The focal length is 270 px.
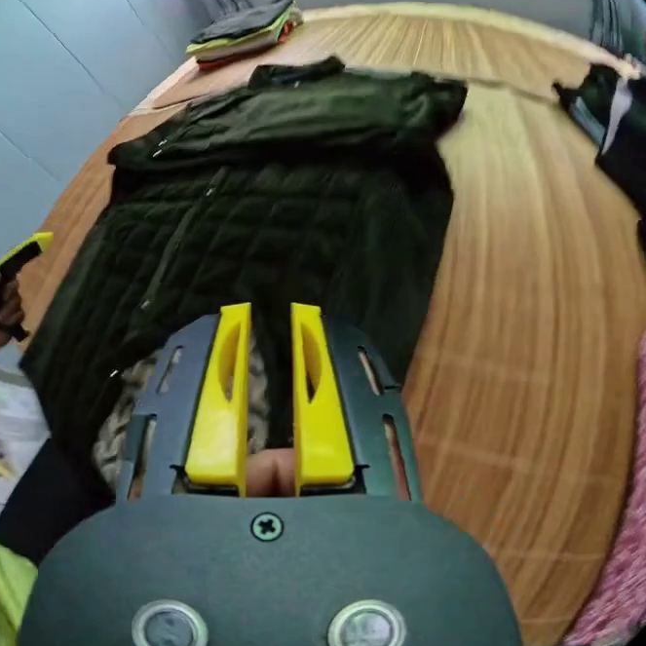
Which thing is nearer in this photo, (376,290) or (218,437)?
(218,437)

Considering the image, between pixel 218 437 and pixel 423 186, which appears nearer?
pixel 218 437

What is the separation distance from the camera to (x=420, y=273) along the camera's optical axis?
191 millimetres

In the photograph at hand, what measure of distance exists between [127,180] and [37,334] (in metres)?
0.298

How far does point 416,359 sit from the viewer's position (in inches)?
7.44

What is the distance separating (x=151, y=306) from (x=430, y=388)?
25.9 cm

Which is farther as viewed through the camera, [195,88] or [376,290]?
[195,88]

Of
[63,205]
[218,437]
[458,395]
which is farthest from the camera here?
[63,205]

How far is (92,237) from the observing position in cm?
31.5

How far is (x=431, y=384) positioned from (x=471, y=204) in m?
0.169

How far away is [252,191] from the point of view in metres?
0.262

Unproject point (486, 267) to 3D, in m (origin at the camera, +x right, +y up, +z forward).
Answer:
(0.134, 0.044, 0.201)

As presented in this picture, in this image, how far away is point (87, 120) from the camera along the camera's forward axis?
706 millimetres

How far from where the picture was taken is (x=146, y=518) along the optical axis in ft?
0.127

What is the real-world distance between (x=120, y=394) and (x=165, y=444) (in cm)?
21.4

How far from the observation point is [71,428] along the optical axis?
209mm

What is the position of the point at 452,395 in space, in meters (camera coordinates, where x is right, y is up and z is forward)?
(0.090, -0.048, 0.175)

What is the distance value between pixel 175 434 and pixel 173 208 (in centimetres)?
31.8

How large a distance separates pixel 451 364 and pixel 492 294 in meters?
0.066

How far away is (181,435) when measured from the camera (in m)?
0.061

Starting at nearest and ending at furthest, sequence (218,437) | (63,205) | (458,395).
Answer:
(218,437) < (458,395) < (63,205)

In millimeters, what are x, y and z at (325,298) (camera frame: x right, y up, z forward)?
(2, 18, 204)

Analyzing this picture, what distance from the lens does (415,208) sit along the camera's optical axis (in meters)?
0.210
